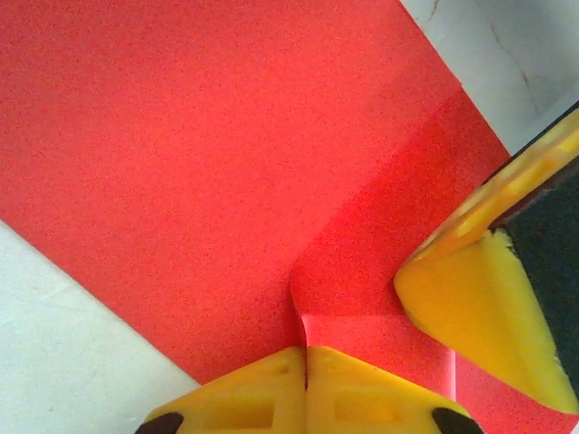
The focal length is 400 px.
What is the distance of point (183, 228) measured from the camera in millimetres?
87

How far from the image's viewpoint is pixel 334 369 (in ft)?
0.259

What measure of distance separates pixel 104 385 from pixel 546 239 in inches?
3.44

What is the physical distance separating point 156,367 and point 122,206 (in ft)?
0.115

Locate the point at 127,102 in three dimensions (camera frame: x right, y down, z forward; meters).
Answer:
(-0.033, -0.024, 0.083)

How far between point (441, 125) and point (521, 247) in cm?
5.1

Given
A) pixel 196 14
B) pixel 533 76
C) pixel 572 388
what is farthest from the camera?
pixel 533 76

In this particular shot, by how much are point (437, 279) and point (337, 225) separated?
27mm

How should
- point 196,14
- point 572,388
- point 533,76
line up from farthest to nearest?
point 533,76 > point 196,14 > point 572,388

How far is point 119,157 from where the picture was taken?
0.273 feet

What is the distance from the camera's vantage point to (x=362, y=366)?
0.079 metres

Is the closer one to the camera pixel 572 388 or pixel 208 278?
pixel 572 388

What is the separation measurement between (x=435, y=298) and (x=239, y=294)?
43 millimetres

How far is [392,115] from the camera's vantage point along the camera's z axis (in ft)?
0.330

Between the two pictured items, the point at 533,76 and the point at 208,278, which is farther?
the point at 533,76

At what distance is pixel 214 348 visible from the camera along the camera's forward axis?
3.54 inches

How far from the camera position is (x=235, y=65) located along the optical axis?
8.9 cm

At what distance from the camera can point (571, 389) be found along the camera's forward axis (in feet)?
0.212

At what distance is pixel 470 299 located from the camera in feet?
0.241

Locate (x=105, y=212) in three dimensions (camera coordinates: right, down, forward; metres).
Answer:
(-0.038, -0.001, 0.083)

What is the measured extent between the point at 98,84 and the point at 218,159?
0.091 ft

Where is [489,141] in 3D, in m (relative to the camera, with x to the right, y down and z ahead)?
(0.055, -0.021, 0.109)

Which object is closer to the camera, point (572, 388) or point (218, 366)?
point (572, 388)
